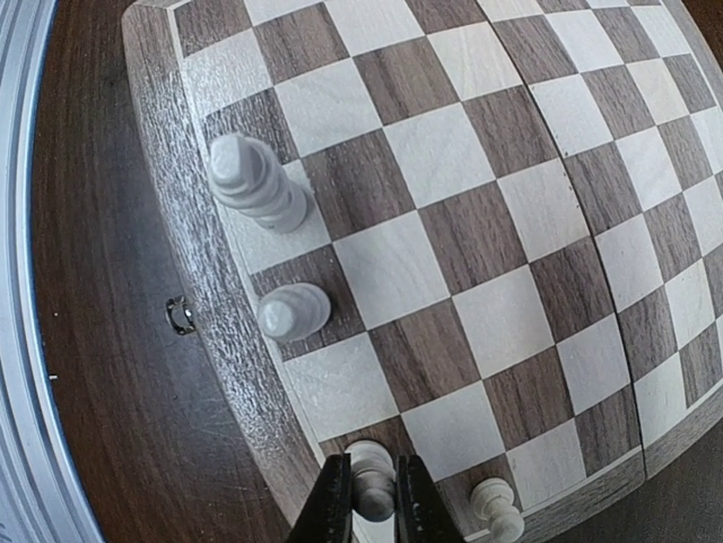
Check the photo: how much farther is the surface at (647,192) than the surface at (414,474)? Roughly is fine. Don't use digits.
Five centimetres
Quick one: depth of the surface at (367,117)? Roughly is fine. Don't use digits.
Twelve centimetres
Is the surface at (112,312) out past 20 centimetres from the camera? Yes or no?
No
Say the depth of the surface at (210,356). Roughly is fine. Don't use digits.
Twelve centimetres
